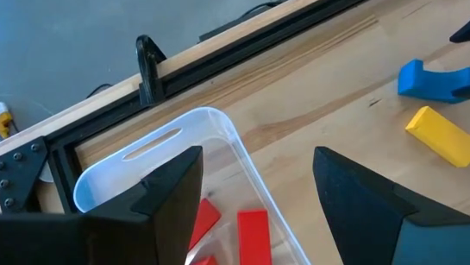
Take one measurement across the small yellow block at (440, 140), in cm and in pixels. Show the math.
Real size ≈ 3.2 cm
Opposite edges: (434, 150), (453, 123)
Apparent size = √((453 − 434)² + (150 − 123)²) = 33 px
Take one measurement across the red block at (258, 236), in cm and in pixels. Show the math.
Real size ≈ 2.8 cm
Opposite edges: (239, 238), (269, 236)
Apparent size = √((269 − 239)² + (238 − 236)²) = 30 px
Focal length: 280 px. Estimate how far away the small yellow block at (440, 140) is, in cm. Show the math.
Distance from the camera = focal length × real size ÷ apparent size = 280 × 3.2 ÷ 33 = 27.2 cm
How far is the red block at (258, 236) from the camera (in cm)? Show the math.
Distance from the camera = focal length × real size ÷ apparent size = 280 × 2.8 ÷ 30 = 26.1 cm
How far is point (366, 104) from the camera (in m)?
0.301
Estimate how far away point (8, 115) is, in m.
1.239
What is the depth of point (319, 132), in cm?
29.7
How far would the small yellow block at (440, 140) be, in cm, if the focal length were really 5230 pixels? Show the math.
Distance from the camera = focal length × real size ÷ apparent size = 5230 × 3.2 ÷ 33 = 507.2 cm
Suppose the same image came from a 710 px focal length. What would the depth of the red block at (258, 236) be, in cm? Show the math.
Distance from the camera = focal length × real size ÷ apparent size = 710 × 2.8 ÷ 30 = 66.3 cm
